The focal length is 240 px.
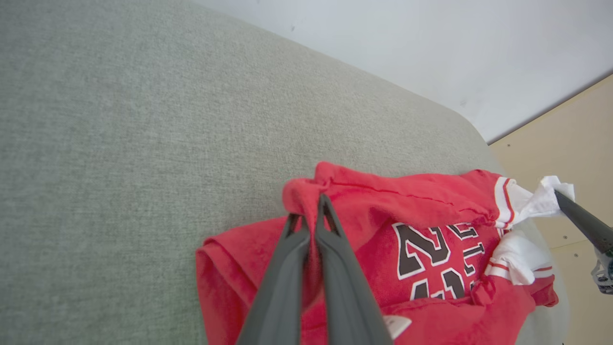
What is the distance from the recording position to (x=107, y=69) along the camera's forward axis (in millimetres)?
144

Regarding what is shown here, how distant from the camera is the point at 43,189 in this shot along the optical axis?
99 mm

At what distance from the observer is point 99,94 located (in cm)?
13.3

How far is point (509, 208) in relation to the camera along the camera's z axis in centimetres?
26.9

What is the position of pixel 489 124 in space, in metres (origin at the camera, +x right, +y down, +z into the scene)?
(0.910, -0.206, 1.141)

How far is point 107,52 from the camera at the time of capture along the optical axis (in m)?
0.151

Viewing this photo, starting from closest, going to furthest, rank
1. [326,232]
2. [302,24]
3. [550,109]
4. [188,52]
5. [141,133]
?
1. [326,232]
2. [141,133]
3. [188,52]
4. [302,24]
5. [550,109]

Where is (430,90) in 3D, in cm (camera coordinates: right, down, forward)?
(46.6, -27.8, 86.5)

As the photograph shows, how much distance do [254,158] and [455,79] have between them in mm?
932

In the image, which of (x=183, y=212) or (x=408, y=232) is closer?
(x=183, y=212)

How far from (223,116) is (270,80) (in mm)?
72

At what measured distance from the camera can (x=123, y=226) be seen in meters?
0.107

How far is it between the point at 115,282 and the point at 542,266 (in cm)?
39.2

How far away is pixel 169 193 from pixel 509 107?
4.567 feet

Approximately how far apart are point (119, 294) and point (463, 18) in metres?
0.853

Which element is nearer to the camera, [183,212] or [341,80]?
[183,212]

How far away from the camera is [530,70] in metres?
0.851

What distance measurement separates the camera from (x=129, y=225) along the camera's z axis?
108 mm

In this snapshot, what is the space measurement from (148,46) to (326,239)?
0.628ft

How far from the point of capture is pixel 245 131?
0.559 feet

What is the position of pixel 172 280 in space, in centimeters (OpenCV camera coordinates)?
(-6.1, 5.3, 10.7)

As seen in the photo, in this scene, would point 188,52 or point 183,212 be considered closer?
point 183,212

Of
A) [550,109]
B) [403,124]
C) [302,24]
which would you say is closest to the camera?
[403,124]
